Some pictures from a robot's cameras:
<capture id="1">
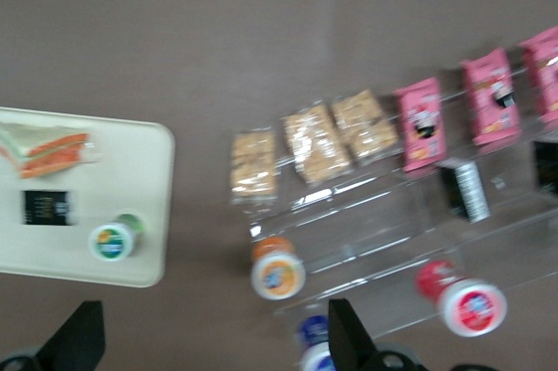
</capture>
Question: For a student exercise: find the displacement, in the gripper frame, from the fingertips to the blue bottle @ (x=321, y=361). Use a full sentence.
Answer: Seen from the gripper's frame, the fingertips reach the blue bottle @ (x=321, y=361) by moving 0.089 m to the right, 0.173 m down and 0.219 m forward.

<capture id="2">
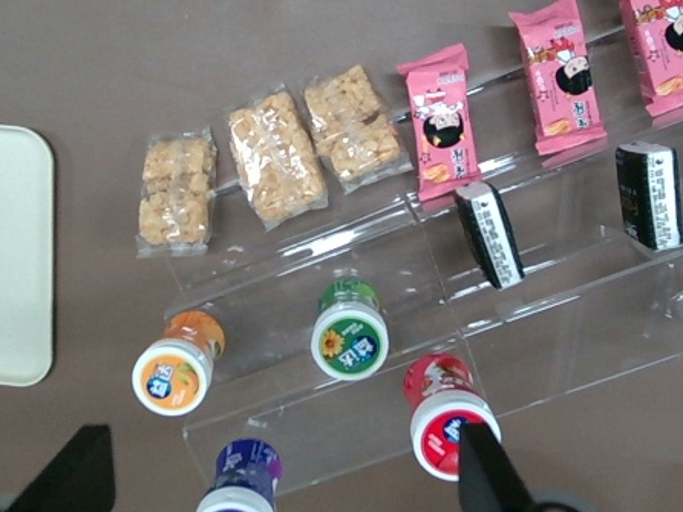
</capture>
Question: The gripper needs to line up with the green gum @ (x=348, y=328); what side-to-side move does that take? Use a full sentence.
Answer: I need to move sideways to line up with the green gum @ (x=348, y=328), and the move is 0.023 m to the right.

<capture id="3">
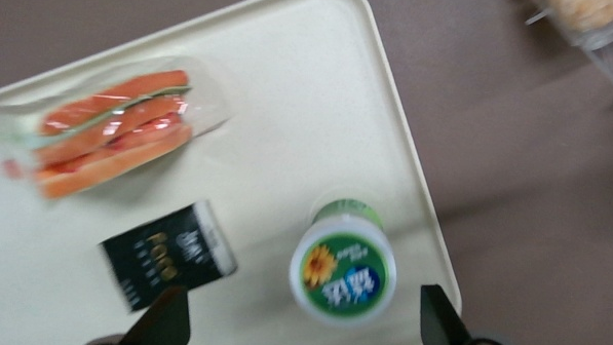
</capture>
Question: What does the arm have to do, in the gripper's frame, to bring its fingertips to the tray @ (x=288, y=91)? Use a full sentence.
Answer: The TCP reaches the tray @ (x=288, y=91) after a tool-frame translation of 0.023 m to the left, 0.080 m up and 0.135 m forward.

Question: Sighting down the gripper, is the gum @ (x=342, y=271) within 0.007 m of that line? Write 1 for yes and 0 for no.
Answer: 0

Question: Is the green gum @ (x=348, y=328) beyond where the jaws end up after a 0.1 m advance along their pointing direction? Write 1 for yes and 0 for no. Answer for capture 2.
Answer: 1

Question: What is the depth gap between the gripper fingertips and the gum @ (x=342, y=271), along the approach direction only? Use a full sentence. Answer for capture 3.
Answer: Looking down the gripper's axis, the fingertips are behind the gum @ (x=342, y=271) by 0.039 m.

